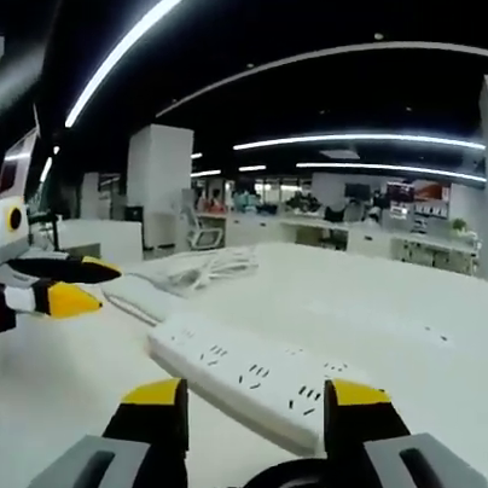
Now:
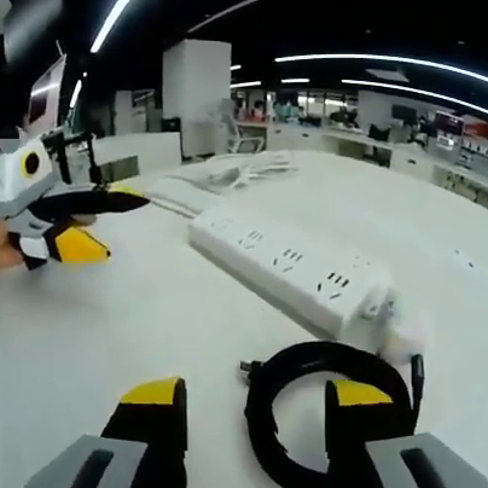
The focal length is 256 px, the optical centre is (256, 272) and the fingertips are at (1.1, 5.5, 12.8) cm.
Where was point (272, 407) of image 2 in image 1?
out of view
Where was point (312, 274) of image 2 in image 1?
[282, 391]
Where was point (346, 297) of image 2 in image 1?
[320, 412]
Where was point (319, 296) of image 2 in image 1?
[292, 413]
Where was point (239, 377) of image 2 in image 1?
out of view
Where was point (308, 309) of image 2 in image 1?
[282, 428]
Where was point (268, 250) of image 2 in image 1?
[233, 367]
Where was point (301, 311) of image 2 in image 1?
[274, 429]
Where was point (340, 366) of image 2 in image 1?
[322, 487]
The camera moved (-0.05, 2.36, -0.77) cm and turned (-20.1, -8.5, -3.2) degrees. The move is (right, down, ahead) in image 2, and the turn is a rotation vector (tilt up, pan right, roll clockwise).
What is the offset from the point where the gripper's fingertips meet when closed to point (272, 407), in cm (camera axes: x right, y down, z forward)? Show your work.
In image 1: out of view, so can't triangulate
Estimated depth ≈ 12.1 cm
Right of the camera ≈ 0.9 cm
Down from the camera ≈ 7.1 cm
From the fingertips = (right, down, depth) − fingertips = (0.9, 7.1, 12.1) − (1.1, 5.5, 12.8) = (-0.2, 1.6, -0.7) cm
Between the fingers? maybe
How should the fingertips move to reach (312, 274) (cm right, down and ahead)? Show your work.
In image 1: (282, 391)
Lens distortion: too large to triangulate
Estimated depth ≈ 19.7 cm
Right of the camera = (x − centre x) × depth / focal length = (312 − 256) × 19.7 / 256 = 4.3 cm
Down from the camera = (y − centre y) × depth / focal length = (274 − 272) × 19.7 / 256 = 0.2 cm
From the fingertips = (right, down, depth) − fingertips = (4.3, 0.2, 19.7) − (1.1, 5.5, 12.8) = (3.2, -5.3, 6.9) cm
Between the fingers? no
